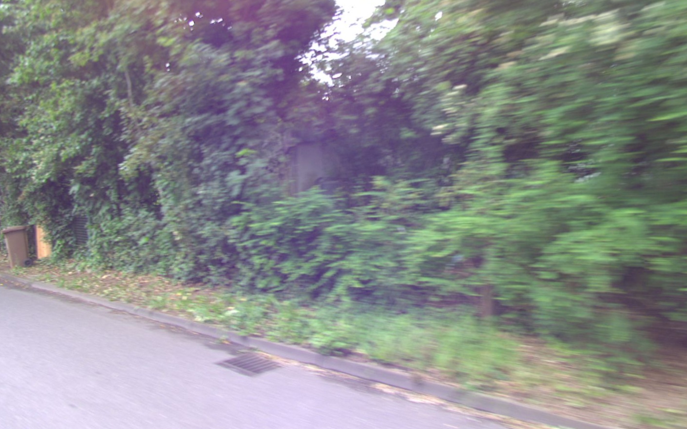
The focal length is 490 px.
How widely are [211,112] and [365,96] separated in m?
2.09

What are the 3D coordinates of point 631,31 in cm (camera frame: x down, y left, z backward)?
(-114, -183, -322)

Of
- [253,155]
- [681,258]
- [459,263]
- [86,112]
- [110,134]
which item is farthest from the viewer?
[110,134]

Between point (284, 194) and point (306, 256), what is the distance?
785 mm

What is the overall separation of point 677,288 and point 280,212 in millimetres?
3685

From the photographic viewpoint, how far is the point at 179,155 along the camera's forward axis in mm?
7188

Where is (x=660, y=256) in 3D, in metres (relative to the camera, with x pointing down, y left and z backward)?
(0.26, -2.01, -3.27)

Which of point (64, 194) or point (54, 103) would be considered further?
point (64, 194)

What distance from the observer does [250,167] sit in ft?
19.1

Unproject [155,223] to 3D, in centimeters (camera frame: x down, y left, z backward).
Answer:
(13, 284, -715)

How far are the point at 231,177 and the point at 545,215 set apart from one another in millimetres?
3470

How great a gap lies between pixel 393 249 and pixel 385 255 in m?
0.11

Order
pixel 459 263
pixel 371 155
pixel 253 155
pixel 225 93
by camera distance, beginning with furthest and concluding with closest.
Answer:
1. pixel 371 155
2. pixel 253 155
3. pixel 225 93
4. pixel 459 263

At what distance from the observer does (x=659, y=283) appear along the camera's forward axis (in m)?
3.65

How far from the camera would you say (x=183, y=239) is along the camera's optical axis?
6.60 metres

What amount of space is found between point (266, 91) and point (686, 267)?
14.0 ft

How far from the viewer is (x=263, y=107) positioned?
218 inches

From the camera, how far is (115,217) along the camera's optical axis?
8525 mm

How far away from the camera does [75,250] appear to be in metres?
10.1

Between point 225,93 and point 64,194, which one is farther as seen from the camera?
point 64,194

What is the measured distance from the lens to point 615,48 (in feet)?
11.3

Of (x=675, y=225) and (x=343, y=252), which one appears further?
(x=343, y=252)

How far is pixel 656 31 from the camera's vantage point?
123 inches
